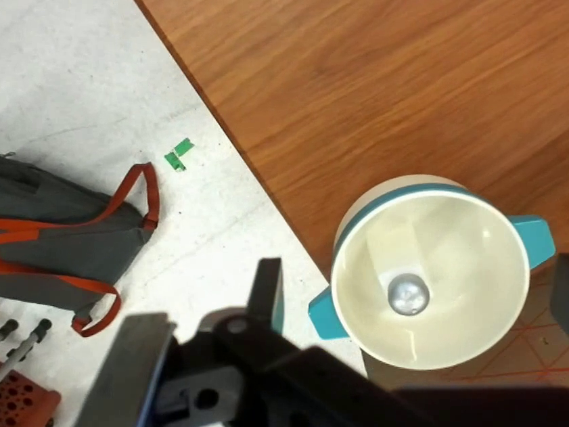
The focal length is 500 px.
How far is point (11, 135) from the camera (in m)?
1.076
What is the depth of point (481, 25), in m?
0.321
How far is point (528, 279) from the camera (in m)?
0.312
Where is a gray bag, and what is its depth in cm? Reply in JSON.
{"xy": [53, 248], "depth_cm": 98.7}
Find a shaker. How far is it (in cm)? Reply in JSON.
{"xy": [400, 264], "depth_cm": 31.6}
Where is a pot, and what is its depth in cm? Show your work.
Pixel: (480, 274)
Edges: (395, 366), (466, 189)
Size in pixels = sqrt((466 - 395)^2 + (366 - 189)^2) = 191 px
Real size: about 12.8 cm
Depth = focal length * real size / size in pixels = 500 * 12.8 / 191 = 33.5 cm
